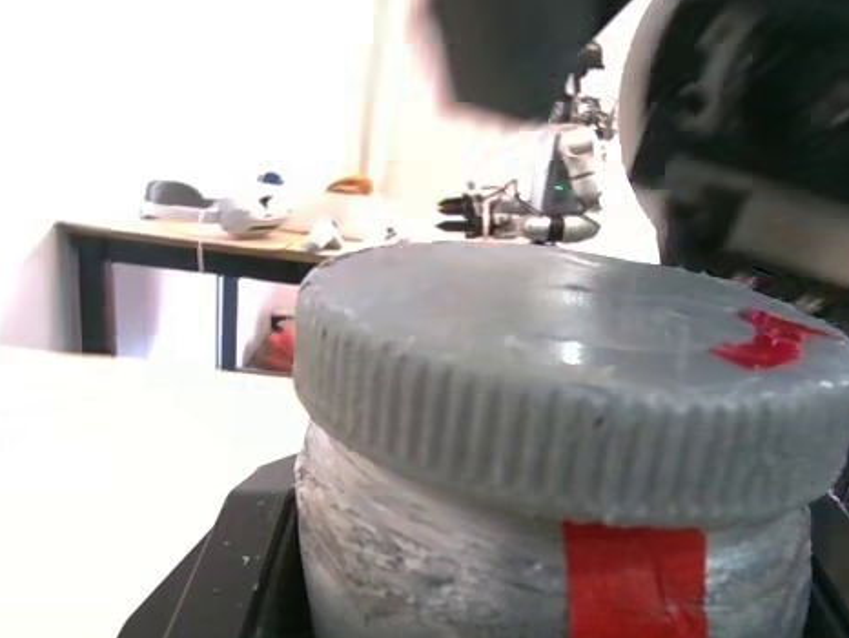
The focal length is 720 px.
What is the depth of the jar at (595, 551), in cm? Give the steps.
Real size: about 4.6 cm
Endpoints: (301, 551), (809, 551)
Size in pixels = 809 - 301 = 508 px
Distance from the camera = focal length * real size / size in pixels = 720 * 4.6 / 508 = 6.5 cm
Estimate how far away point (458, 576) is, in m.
0.06
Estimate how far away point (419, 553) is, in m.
0.06
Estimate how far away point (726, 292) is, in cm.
8.4
